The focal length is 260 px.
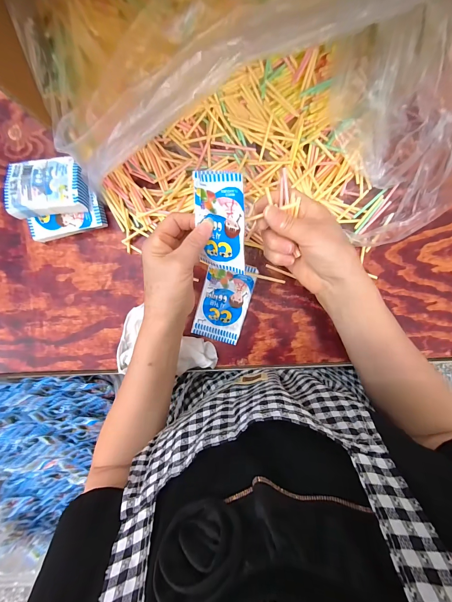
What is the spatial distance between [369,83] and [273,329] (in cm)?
30.8

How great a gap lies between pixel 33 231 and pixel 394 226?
485mm

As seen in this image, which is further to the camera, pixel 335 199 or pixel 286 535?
pixel 335 199

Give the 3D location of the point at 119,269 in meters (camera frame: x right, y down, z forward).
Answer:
(-0.160, -0.048, 0.394)

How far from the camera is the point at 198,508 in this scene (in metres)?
0.174

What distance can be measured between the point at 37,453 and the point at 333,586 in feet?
1.821

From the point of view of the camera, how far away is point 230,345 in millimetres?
387

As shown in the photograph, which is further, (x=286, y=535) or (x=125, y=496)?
(x=125, y=496)

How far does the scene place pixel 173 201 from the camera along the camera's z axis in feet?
1.207

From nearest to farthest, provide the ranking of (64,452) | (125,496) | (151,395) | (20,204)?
(125,496) < (151,395) < (20,204) < (64,452)

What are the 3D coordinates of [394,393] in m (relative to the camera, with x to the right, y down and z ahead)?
(0.182, 0.100, 0.283)

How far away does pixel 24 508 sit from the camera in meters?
0.565

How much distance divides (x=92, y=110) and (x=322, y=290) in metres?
0.324

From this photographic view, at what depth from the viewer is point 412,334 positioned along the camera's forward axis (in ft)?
1.198

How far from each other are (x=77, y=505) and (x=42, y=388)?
0.293 m

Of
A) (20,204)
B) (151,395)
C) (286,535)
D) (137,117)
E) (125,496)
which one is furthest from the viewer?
(20,204)

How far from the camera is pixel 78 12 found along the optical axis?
0.280 meters

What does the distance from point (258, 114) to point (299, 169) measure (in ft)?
0.289

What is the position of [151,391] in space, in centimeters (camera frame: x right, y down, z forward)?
(-8.5, 10.4, 29.9)

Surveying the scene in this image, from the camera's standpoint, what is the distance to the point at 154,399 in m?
0.305

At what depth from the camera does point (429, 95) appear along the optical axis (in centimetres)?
24.7

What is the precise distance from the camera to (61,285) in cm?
40.0

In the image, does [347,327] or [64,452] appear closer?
[347,327]
